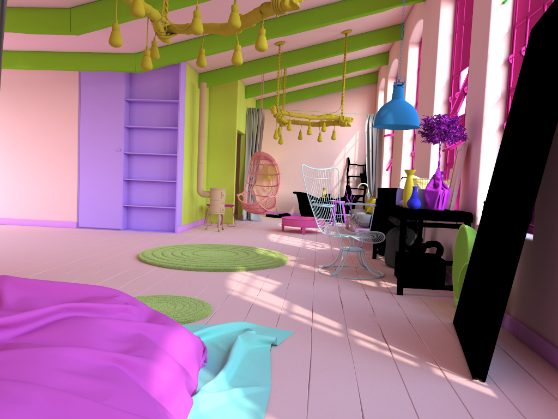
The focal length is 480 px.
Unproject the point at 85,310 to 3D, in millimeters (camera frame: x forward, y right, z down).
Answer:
(2229, -891, 441)

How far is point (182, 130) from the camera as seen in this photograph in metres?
8.68

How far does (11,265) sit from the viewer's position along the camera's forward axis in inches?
203

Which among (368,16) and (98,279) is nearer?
(98,279)

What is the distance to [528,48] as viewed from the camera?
3.43 metres

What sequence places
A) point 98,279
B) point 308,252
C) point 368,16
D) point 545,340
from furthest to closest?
point 368,16
point 308,252
point 98,279
point 545,340

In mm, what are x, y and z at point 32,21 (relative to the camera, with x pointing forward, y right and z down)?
(5698, -2907, -2286)

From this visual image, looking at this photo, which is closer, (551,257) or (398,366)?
(398,366)

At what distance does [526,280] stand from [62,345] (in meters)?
2.97

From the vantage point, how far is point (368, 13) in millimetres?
7371

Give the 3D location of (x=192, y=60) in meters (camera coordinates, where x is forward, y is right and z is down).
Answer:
(8.69, -1.56, -2.77)

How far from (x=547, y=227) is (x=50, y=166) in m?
8.19

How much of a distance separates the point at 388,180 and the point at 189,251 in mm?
6485

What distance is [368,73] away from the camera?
13.3m

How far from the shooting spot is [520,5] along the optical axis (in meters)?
4.27

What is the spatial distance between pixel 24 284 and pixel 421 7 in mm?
7254

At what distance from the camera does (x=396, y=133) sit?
31.1ft

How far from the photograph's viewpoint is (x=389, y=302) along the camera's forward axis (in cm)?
428

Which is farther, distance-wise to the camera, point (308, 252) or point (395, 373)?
point (308, 252)

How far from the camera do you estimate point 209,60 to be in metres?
8.89

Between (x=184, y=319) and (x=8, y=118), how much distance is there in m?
7.23

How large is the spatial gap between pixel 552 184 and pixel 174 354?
2.51 metres

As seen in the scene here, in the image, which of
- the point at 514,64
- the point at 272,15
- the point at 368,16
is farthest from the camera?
the point at 368,16
